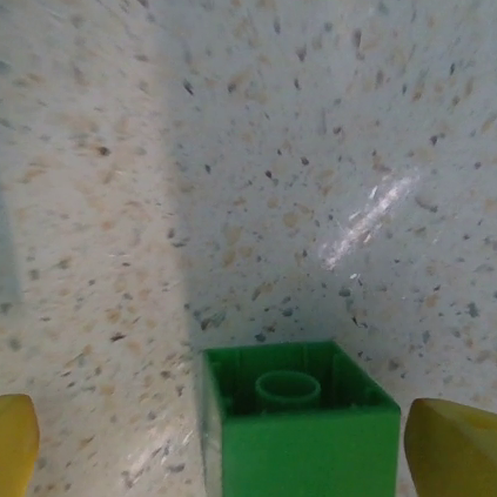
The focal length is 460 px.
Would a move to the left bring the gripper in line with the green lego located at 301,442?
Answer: no
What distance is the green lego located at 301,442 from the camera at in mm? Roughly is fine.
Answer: Its depth is about 76 millimeters.
